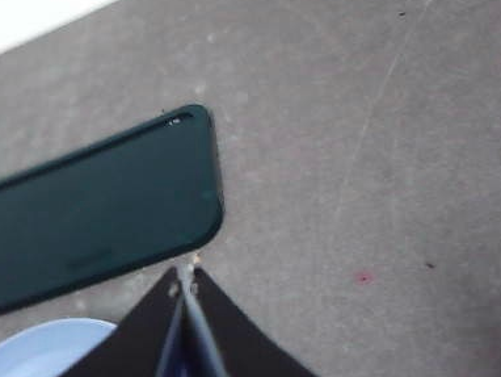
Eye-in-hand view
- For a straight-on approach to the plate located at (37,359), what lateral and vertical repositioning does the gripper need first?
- Left 0.100 m and down 0.195 m.
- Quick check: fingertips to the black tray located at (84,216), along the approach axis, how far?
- 0.326 m.
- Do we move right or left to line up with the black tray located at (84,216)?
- Left.
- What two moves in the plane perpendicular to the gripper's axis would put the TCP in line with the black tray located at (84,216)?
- Left 0.082 m and down 0.142 m.
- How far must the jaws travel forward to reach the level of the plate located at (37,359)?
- 0.213 m.
